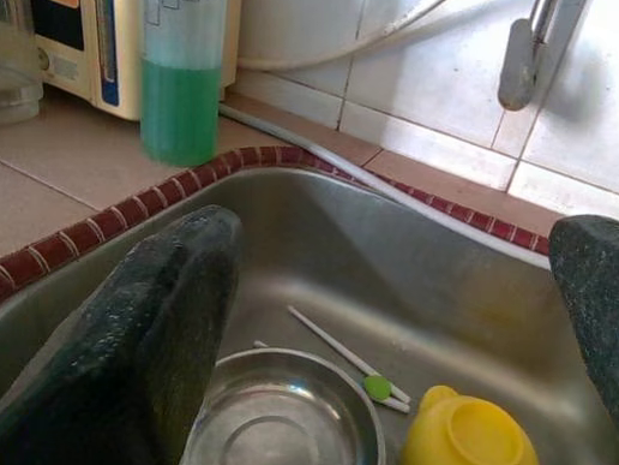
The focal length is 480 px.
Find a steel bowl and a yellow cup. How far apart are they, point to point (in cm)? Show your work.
Steel bowl: pixel (278, 425), depth: about 39.2 cm
Yellow cup: pixel (468, 451), depth: about 34.4 cm
Difference across the image: about 14.4 cm
Depth difference = 39.2 - 34.4 = 4.8 cm
Distance = sqrt(difference across the image^2 + depth difference^2) = sqrt(14.4^2 + 4.8^2) = 15.2 cm
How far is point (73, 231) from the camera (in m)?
0.301
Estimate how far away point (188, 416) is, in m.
0.074
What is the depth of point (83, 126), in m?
0.415
